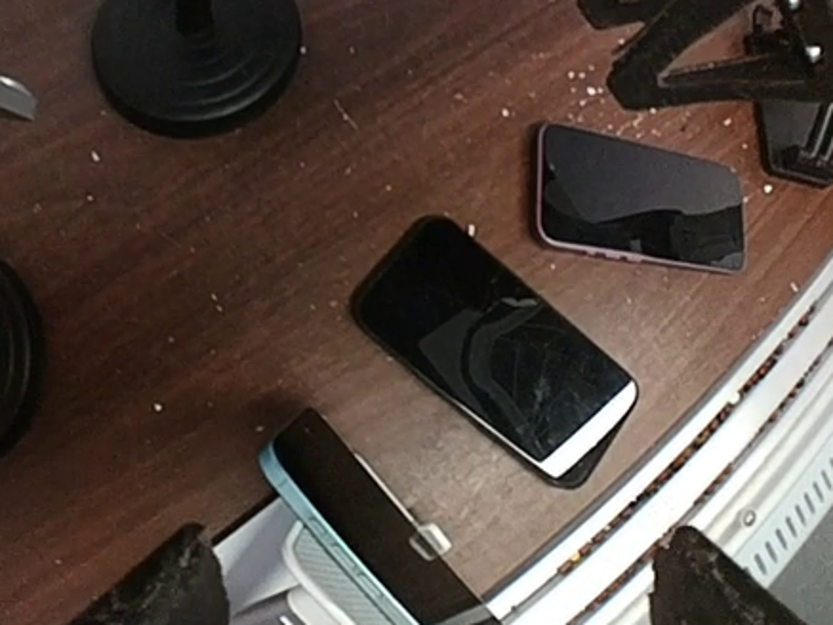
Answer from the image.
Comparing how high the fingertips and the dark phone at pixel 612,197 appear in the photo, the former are lower.
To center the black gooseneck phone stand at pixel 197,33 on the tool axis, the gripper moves 12.1 cm to the left and 5.7 cm up.
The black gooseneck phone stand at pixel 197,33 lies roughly 28.0 cm from the fingertips.
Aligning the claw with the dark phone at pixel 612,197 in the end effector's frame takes 9.7 cm to the right and 3.8 cm down.
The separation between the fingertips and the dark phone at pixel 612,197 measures 28.4 cm.
